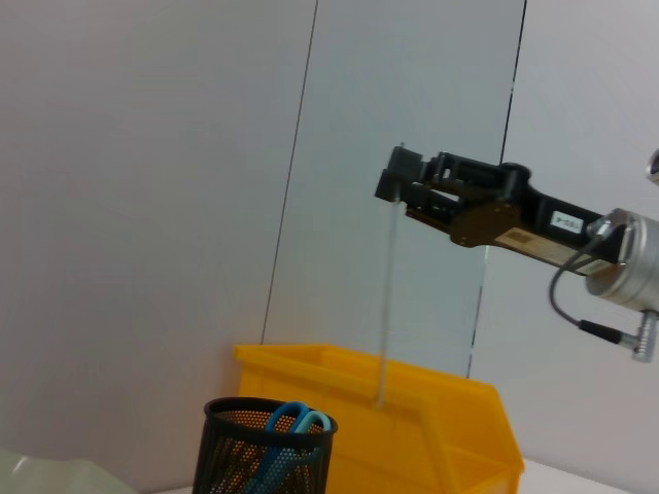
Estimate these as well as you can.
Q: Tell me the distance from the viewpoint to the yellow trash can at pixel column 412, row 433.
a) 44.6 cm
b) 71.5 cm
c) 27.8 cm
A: a)
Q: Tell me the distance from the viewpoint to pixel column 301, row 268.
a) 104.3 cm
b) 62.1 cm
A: b)
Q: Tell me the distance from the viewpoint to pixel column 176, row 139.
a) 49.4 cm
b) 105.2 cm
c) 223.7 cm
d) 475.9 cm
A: a)
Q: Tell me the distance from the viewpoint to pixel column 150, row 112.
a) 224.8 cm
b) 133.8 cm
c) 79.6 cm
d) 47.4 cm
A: d)
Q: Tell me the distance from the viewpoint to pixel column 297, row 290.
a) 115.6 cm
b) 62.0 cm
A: b)
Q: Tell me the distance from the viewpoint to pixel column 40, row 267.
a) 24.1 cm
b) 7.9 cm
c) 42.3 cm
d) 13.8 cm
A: c)
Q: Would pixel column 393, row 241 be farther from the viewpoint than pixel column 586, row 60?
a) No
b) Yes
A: a)
